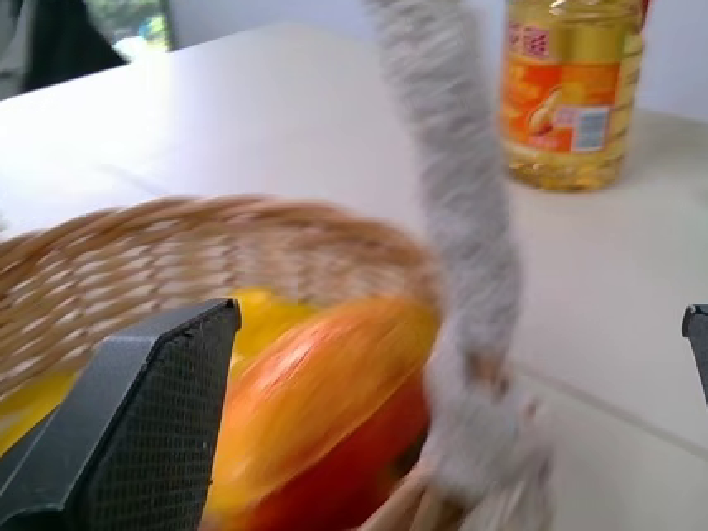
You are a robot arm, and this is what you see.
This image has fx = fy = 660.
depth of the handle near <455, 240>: 0.111m
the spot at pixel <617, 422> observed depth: 0.270m
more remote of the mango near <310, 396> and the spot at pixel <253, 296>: The spot at pixel <253, 296>
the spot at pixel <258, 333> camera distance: 0.233m
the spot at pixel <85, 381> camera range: 0.072m
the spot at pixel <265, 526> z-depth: 0.156m
